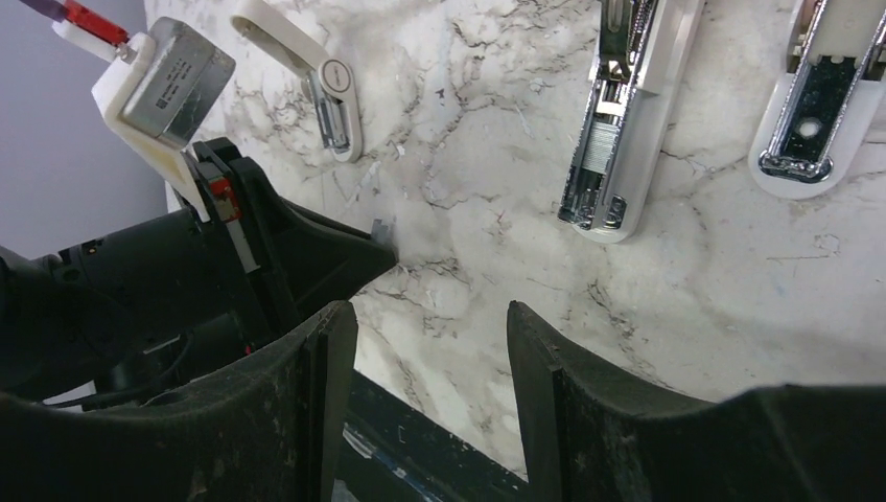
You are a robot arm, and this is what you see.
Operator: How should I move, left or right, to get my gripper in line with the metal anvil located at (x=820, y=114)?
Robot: The answer is right.
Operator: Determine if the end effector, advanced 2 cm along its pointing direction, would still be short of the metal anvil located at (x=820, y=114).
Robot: Yes
